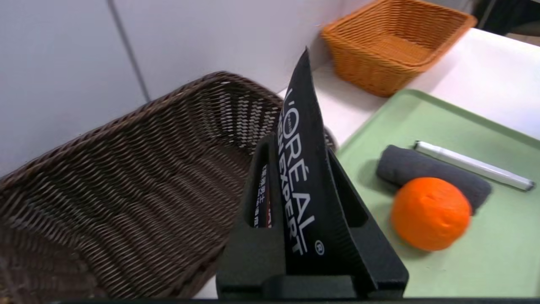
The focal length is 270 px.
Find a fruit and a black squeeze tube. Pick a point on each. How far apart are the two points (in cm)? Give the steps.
Fruit: at (430, 216), depth: about 26.6 cm
Black squeeze tube: at (321, 250), depth: about 7.7 cm
Gap in the image plane: about 14.8 cm
Depth gap = 26.6 - 7.7 = 18.9 cm
Distance = sqrt(gap in the image plane^2 + depth gap^2) = sqrt(14.8^2 + 18.9^2) = 24.0 cm
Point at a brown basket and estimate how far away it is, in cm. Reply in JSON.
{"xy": [392, 38], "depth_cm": 63.2}
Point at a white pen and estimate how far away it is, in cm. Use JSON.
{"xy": [524, 184], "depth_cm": 35.7}
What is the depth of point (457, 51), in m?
0.623
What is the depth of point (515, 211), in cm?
34.3
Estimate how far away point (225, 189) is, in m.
0.350
